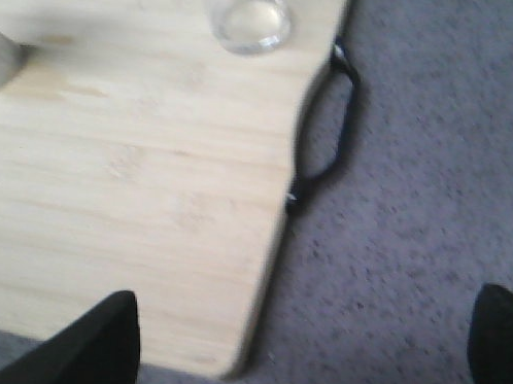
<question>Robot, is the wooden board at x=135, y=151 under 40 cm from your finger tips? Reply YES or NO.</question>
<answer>YES</answer>
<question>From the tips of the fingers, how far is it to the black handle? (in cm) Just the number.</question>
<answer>13.0</answer>
